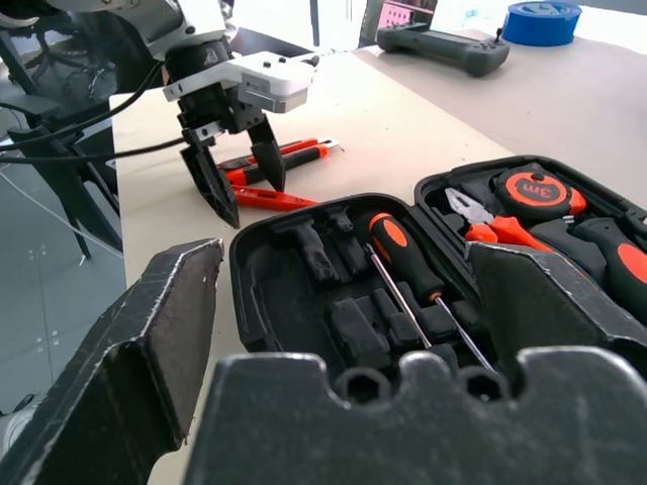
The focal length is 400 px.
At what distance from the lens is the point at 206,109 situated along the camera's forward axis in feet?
0.997

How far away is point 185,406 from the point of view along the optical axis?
0.070 m

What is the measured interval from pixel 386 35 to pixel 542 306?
0.721m

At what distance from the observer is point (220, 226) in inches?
14.07

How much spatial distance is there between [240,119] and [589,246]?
26.8 centimetres

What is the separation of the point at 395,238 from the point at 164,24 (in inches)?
8.64

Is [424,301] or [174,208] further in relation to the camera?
[174,208]

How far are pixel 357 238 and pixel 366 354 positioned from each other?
4.17 inches

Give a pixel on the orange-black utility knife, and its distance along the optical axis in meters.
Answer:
(302, 157), 0.412 meters

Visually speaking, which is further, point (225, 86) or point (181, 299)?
point (225, 86)

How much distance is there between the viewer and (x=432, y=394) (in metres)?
0.047

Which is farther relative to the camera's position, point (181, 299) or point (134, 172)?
point (134, 172)

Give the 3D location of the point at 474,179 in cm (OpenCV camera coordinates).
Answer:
(13.2, -5.3, 33.6)

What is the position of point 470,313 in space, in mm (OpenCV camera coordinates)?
(91, 43, 238)

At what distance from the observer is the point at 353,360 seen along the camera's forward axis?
0.735ft

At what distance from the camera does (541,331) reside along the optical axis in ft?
0.233

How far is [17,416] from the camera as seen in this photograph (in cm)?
33.8

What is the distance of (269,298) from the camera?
0.908ft
